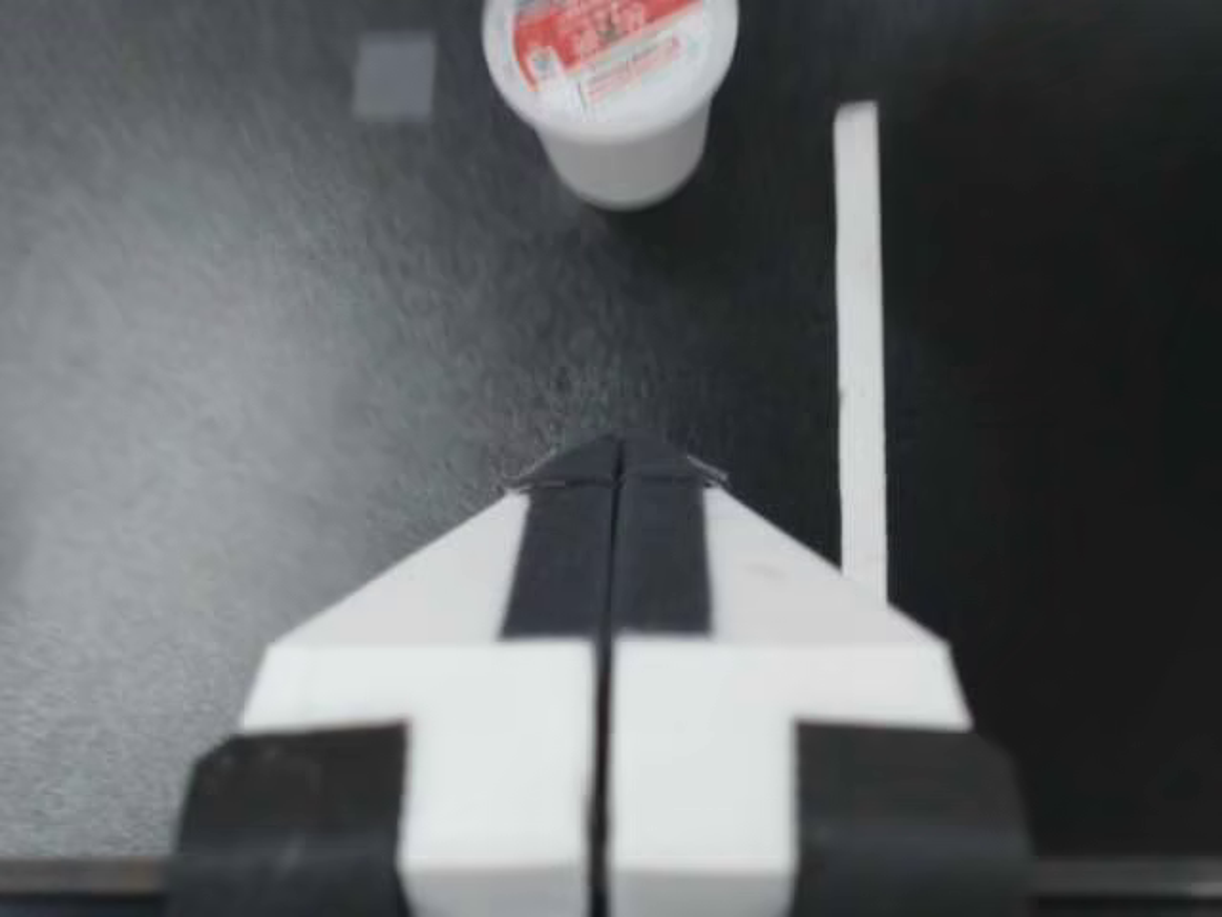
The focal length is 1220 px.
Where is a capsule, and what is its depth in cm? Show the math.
Location: (611, 75)
Edges: (505, 105), (711, 105)
Size in pixels = 711 - 505 = 206 px
Actual size ≈ 4.0 cm
Distance = focal length × actual size / size in pixels = 1220 × 4.0 / 206 = 23.7 cm
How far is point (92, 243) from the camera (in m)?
0.28
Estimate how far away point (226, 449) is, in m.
0.27
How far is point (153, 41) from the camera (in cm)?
29.2
